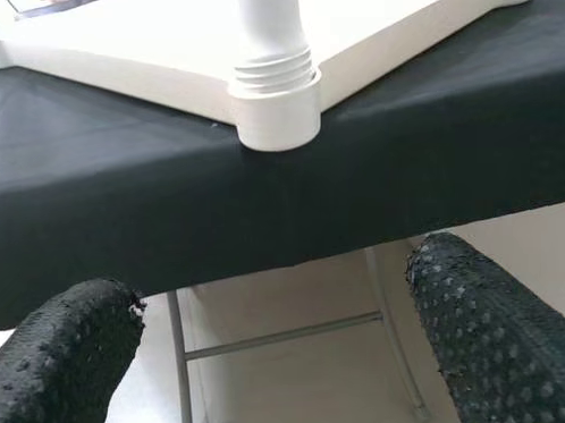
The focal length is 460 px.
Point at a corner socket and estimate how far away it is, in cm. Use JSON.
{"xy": [275, 95], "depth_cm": 24.1}
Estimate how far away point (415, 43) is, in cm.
32.4
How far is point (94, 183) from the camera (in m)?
0.270
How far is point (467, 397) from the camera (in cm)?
7.8
